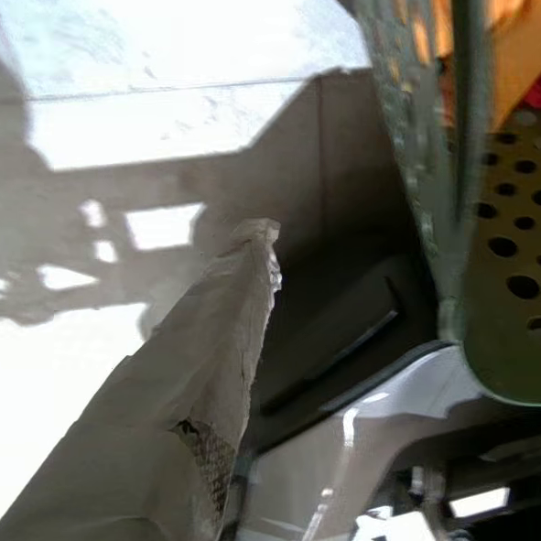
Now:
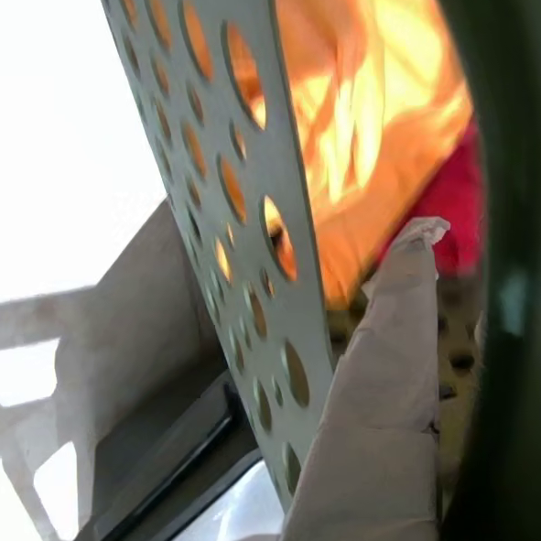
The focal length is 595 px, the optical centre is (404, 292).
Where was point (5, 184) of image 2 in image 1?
[169, 43]
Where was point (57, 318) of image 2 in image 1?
[197, 189]
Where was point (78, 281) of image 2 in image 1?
[221, 151]
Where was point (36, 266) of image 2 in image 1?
[185, 131]
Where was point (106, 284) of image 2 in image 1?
[247, 158]
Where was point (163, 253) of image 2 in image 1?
[304, 134]
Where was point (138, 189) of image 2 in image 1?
[291, 65]
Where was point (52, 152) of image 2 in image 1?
[216, 14]
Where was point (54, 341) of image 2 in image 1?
[191, 208]
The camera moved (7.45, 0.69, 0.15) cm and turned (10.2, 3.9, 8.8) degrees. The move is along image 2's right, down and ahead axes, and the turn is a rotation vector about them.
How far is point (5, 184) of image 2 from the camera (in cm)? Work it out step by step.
Same point in image 1: (169, 43)
Lens distortion: small
With the camera's turn undone = (169, 43) rotated by (-10.2, -3.9, -8.8) degrees = (107, 194)
Disparity in x = 107 - 5 = 102 px
Pixels from centre = 107 - 404 = -297 px
Depth = (focal length · move right - pixels from centre · move ahead) / disparity = (595 · 7.45 - (-297) · 0.15) / 102 = (4432.75 - (-44.55)) / 102 = 4477.3 / 102 = 43.9 cm
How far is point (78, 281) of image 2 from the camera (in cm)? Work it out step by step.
Same point in image 1: (221, 151)
Lens distortion: small
With the camera's turn undone = (221, 151) rotated by (-10.2, -3.9, -8.8) degrees = (169, 290)
Disparity in x = 169 - 78 = 91 px
Pixels from centre = 169 - 404 = -235 px
Depth = (focal length · move right - pixels from centre · move ahead) / disparity = (595 · 7.45 - (-235) · 0.15) / 91 = (4432.75 - (-35.25)) / 91 = 4468 / 91 = 49.1 cm
